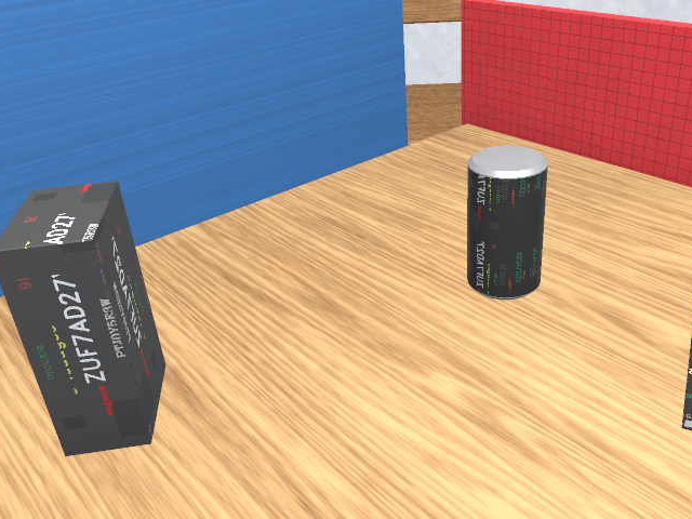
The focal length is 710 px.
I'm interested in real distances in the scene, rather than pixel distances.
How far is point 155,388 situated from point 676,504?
14.20 inches

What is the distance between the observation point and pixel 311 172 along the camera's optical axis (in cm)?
107.7

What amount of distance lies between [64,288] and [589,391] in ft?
1.187

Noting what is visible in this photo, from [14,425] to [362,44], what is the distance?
737 mm

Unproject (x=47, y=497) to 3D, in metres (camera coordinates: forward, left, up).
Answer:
(0.463, 0.192, -0.153)

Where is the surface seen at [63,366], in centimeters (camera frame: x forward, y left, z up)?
(45.8, 18.0, -6.8)

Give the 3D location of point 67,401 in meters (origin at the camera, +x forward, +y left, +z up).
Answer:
(0.472, 0.182, -0.093)

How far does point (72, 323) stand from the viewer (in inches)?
17.49

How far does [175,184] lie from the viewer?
3.091ft

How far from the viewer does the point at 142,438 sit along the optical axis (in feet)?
1.620

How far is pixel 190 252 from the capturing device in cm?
74.4

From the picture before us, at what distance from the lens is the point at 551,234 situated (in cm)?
71.5

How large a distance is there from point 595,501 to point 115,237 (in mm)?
346

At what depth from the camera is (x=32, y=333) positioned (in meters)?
0.444

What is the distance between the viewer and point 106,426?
0.485 meters

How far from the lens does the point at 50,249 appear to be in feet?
1.373

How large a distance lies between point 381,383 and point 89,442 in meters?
0.209
